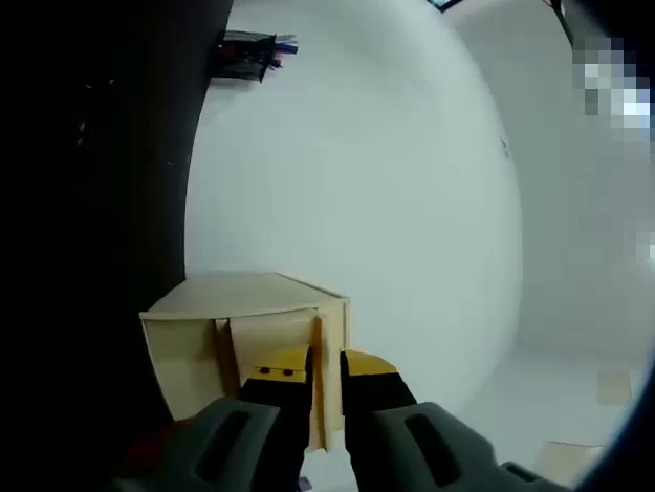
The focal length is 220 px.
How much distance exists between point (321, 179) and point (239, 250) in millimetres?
189

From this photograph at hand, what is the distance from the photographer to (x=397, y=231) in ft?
1.545

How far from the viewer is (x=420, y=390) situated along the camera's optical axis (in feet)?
1.719

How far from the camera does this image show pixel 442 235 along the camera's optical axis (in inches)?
21.88

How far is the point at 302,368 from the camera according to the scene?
8.5cm

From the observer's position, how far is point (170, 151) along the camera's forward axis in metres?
0.159

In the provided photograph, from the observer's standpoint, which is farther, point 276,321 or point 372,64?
point 372,64

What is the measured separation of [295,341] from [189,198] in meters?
0.280

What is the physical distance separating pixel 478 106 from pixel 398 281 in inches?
45.92

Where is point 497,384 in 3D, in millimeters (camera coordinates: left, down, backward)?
(-906, 739, -741)

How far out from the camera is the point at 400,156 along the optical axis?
0.489 meters

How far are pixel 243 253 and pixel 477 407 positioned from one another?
3.835 feet

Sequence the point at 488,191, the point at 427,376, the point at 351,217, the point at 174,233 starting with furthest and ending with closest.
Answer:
the point at 488,191
the point at 427,376
the point at 351,217
the point at 174,233

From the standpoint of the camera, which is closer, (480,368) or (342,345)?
(342,345)

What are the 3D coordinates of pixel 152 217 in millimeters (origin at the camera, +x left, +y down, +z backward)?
(135, -22, -131)

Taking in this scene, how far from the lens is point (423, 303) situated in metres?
0.513

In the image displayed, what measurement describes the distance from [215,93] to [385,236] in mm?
446

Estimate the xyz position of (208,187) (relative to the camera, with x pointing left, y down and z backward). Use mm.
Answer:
(187, -92, -302)

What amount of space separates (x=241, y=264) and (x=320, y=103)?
353 millimetres

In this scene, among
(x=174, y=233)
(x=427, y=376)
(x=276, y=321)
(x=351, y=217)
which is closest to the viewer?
(x=276, y=321)

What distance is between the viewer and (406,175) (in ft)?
1.617

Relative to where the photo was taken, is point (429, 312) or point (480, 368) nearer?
point (429, 312)

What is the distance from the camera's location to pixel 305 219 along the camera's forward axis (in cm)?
37.4
